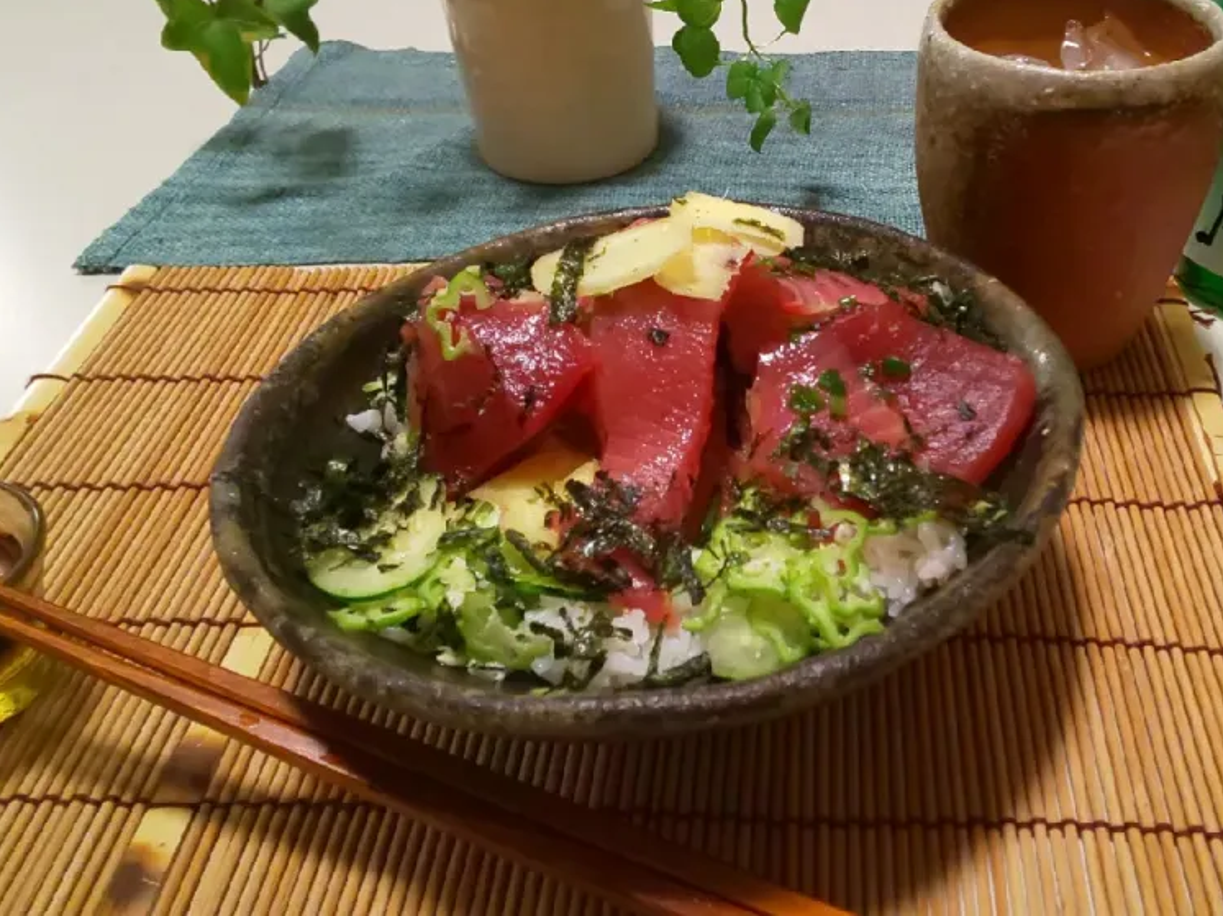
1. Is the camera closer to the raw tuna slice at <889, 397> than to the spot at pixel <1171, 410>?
Yes
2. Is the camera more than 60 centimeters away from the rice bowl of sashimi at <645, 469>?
No
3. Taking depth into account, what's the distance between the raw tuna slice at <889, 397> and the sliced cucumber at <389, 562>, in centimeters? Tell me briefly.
I get 11.6 centimeters.
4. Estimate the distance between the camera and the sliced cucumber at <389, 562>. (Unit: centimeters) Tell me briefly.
Roughly 30.5 centimeters from the viewpoint.
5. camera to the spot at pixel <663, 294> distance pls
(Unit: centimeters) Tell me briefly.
Roughly 32.7 centimeters.
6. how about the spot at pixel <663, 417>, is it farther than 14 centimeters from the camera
Yes
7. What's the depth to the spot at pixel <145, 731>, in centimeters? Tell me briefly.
Close to 32.7 centimeters.
